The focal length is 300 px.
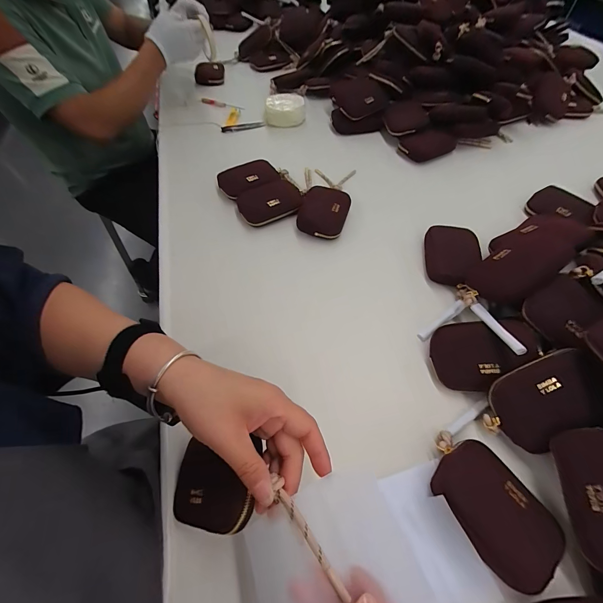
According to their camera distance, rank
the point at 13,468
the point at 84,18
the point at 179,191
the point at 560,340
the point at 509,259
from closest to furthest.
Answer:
the point at 13,468 → the point at 560,340 → the point at 509,259 → the point at 179,191 → the point at 84,18

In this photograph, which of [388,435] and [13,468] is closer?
[13,468]

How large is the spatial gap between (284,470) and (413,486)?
0.168 m

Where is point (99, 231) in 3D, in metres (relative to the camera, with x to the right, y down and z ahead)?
(-1.165, -0.405, 1.749)

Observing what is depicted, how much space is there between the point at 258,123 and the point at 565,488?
0.860 meters

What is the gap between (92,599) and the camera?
0.200 metres

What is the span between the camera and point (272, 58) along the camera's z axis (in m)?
0.919

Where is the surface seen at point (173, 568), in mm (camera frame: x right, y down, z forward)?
(-126, 262, 298)

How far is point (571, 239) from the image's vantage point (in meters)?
0.440

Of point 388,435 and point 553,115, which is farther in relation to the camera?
point 553,115

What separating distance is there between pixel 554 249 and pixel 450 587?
42.5cm

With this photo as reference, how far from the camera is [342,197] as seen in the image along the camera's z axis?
1.829 ft

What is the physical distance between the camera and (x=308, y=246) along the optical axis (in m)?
0.539

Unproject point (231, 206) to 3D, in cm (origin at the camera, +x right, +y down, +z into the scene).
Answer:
(-13.7, -18.6, 59.1)

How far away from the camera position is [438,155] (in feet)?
2.227

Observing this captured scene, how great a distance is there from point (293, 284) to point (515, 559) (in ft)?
1.394

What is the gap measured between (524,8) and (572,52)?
18.3 cm

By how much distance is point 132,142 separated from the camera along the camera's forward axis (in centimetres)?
85.2

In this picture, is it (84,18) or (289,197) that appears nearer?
(289,197)

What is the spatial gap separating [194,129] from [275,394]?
77.6cm

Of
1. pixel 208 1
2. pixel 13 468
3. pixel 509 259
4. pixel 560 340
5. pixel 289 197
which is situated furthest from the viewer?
pixel 208 1

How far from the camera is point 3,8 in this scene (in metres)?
0.567

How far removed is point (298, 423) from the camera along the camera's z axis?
9.46 inches
